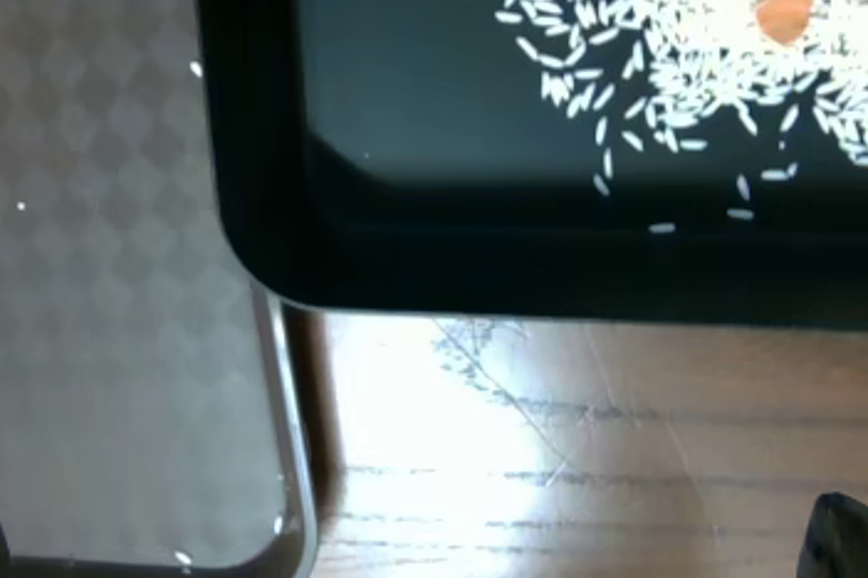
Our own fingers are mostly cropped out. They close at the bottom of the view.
How far off are the gripper fingertips from the black tray at 409,201?
(A) 55.2 cm
(B) 27.8 cm
(C) 14.0 cm
(D) 7.1 cm
-> (C)
